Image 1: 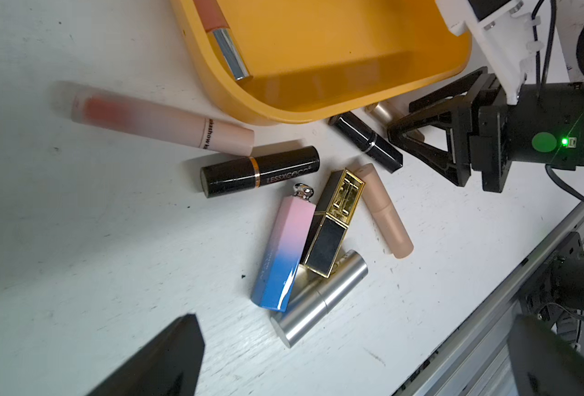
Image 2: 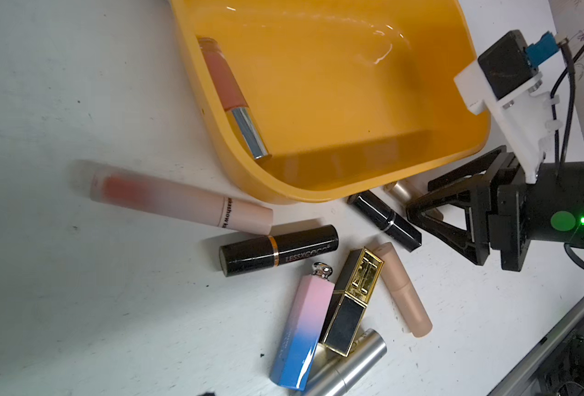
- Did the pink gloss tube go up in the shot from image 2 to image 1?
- yes
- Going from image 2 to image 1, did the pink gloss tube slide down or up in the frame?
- up
